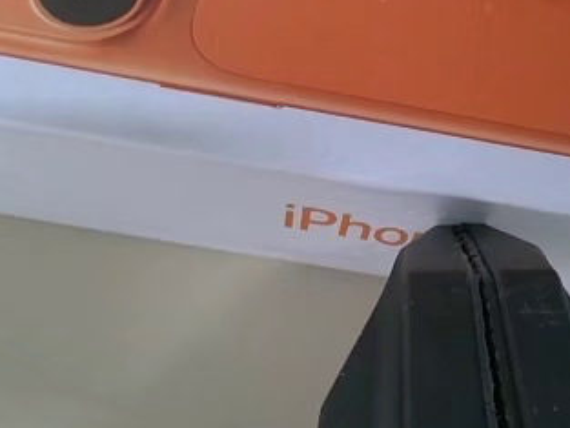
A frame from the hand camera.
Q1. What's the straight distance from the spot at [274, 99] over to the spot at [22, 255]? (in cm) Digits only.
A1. 5

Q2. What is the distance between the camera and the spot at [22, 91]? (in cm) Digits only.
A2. 9

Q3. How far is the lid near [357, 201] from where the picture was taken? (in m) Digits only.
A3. 0.09

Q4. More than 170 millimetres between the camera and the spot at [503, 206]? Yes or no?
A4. No

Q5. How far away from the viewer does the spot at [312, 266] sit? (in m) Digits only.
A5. 0.12

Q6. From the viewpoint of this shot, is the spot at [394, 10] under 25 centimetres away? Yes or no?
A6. Yes

